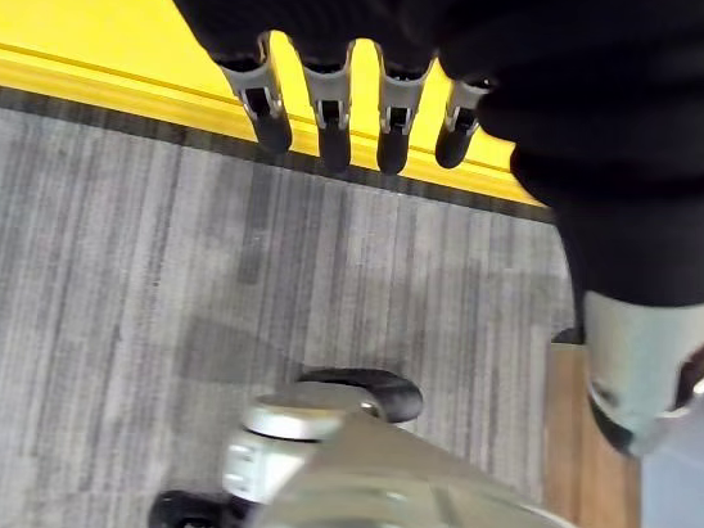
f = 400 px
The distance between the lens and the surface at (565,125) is 4 in.
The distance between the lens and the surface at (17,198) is 21 in.
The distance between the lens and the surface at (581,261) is 5 in.
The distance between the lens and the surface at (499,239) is 27 in.
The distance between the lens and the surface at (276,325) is 23 in.
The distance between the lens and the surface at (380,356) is 24 in.
